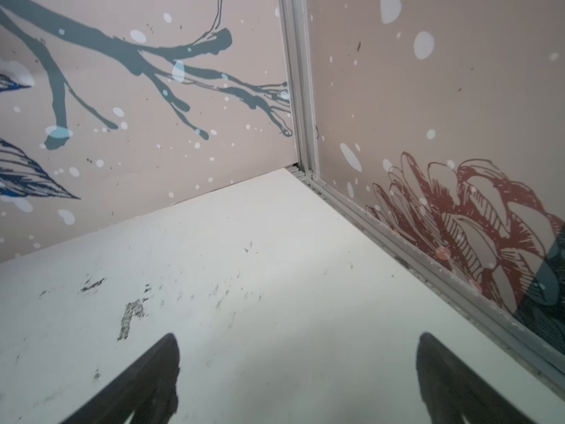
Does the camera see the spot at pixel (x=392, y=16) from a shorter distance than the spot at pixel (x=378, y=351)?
No

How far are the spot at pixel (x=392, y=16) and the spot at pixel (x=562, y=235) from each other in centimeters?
25.3

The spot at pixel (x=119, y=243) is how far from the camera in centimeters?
38.5

